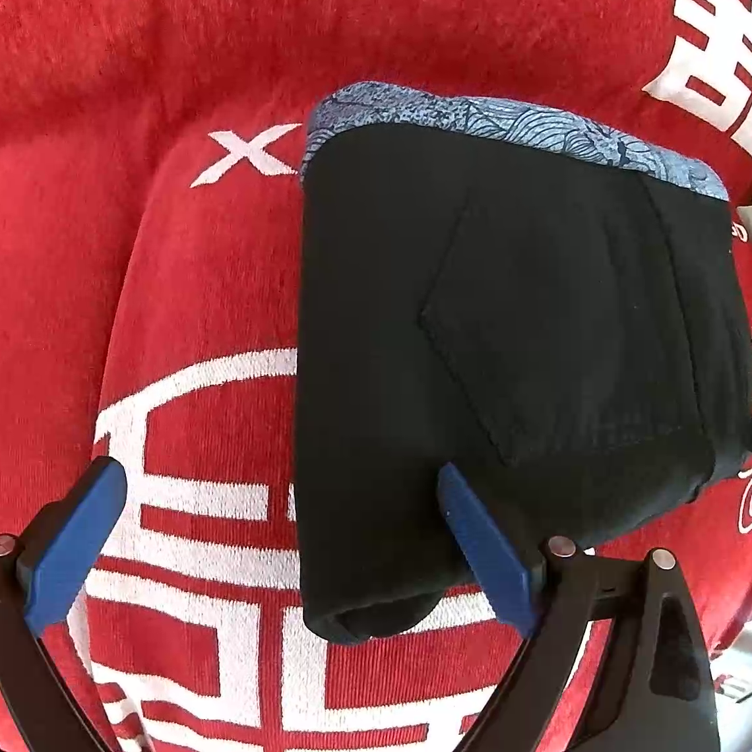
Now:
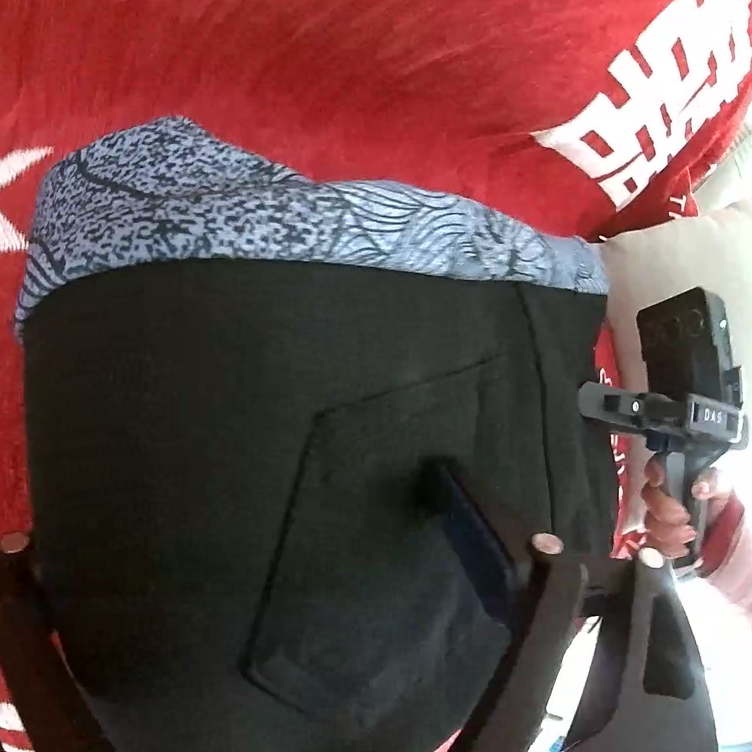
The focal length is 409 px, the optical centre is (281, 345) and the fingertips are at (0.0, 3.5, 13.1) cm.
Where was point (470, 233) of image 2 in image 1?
[581, 130]
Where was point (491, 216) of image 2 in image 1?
[600, 125]
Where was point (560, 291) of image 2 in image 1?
[678, 188]
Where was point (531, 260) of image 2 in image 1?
[639, 151]
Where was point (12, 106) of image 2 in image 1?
[269, 99]
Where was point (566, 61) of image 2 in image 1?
[633, 15]
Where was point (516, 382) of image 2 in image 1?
[641, 237]
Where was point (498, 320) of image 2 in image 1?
[621, 196]
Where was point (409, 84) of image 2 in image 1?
[532, 64]
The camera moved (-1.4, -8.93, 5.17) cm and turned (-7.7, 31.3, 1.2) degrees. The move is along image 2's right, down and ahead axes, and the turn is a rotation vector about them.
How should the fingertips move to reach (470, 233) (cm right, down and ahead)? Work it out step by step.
Same point in image 1: (581, 130)
Lens distortion: too large to triangulate
Estimated depth ≈ 11.9 cm
Right of the camera ≈ 6.1 cm
Down from the camera ≈ -3.6 cm
From the fingertips = (right, down, depth) - fingertips = (6.1, -3.6, 11.9) - (0.0, 3.5, 13.1) = (6.1, -7.1, -1.2) cm
Is that point where the fingertips would close? no
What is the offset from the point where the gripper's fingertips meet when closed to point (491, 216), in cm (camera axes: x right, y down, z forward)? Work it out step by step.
Same point in image 1: (600, 125)
Lens distortion: too large to triangulate
Estimated depth ≈ 13.0 cm
Right of the camera ≈ 7.7 cm
Down from the camera ≈ -4.7 cm
From the fingertips = (right, down, depth) - fingertips = (7.7, -4.7, 13.0) - (0.0, 3.5, 13.1) = (7.7, -8.2, -0.1) cm
Is that point where the fingertips would close? no
